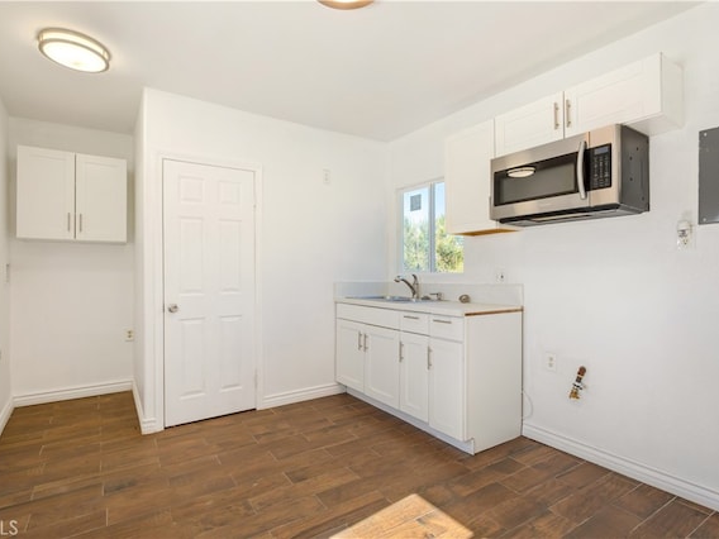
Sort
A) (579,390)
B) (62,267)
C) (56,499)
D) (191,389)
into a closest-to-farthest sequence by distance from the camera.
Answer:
(56,499) < (579,390) < (191,389) < (62,267)

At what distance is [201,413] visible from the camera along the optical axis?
3164mm

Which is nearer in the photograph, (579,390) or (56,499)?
(56,499)

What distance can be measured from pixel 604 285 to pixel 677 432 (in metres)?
0.85

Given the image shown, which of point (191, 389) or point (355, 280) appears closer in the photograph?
point (191, 389)

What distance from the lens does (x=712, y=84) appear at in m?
2.04

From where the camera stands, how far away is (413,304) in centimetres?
304

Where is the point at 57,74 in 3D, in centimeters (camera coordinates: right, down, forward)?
(-210, -136, 273)

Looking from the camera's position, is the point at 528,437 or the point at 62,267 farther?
the point at 62,267

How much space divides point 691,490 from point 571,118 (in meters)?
2.09

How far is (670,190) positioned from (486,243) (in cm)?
122

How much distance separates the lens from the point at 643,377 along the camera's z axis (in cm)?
228

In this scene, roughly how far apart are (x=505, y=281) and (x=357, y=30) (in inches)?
77.7

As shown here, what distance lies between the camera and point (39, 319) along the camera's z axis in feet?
11.8

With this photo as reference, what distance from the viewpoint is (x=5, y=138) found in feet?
10.9

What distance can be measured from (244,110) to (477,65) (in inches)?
74.9

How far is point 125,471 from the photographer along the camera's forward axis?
236 cm

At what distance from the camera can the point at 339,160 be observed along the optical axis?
3.95m

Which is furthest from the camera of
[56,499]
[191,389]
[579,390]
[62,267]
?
[62,267]

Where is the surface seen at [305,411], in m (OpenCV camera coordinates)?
(-0.46, 1.21, 3.38)

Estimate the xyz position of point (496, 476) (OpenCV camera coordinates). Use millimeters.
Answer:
(794, 1197, 2318)

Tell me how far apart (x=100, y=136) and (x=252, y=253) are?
6.72ft

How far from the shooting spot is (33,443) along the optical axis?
273 centimetres
